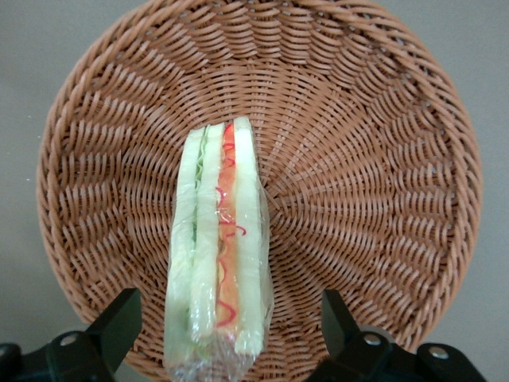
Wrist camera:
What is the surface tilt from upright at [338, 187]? 87 deg.
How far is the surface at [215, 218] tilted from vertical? 50 deg.
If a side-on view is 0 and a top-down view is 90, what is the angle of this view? 80 deg.
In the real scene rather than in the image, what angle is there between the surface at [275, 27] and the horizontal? 57 deg.
